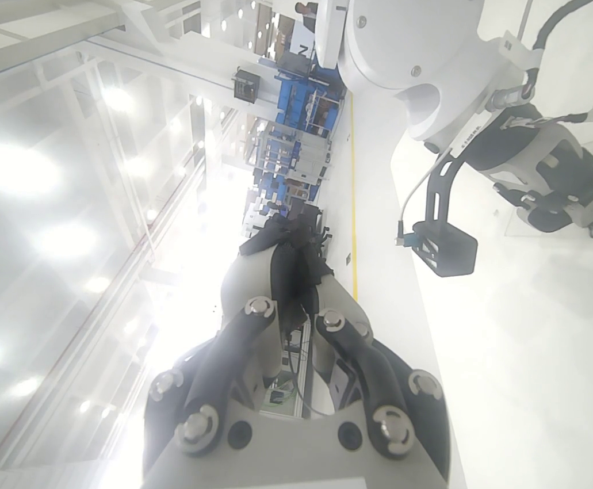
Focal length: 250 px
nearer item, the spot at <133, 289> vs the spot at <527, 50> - the spot at <527, 50>
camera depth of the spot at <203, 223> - 653 cm
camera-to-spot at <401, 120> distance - 252 cm
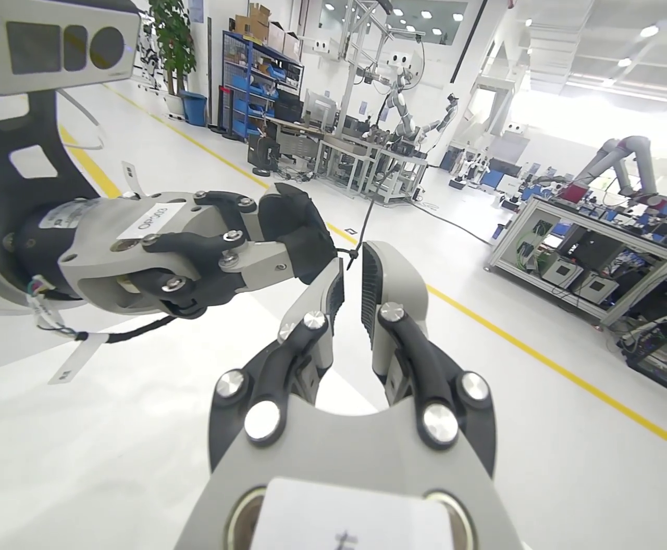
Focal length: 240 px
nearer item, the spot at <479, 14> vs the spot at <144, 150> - the spot at <144, 150>
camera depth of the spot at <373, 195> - 412 cm
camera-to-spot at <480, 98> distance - 554 cm
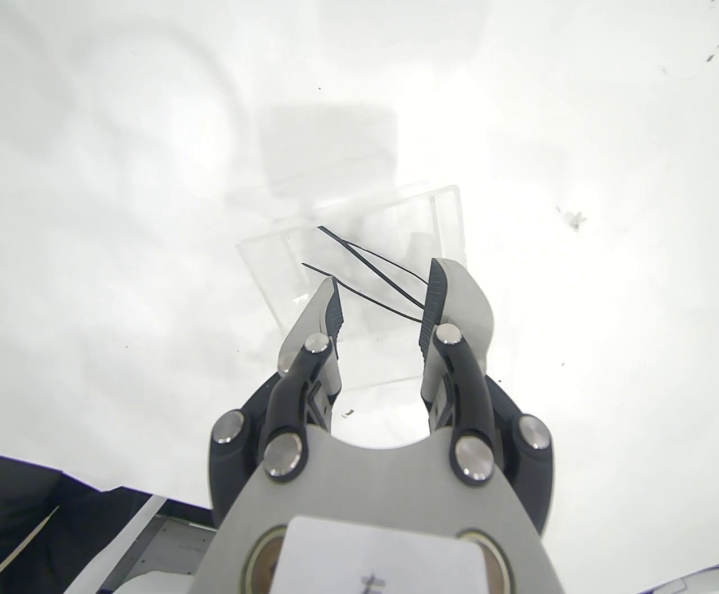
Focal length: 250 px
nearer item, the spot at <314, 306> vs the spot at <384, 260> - the spot at <314, 306>
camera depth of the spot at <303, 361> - 8 cm
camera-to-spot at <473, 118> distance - 12 cm
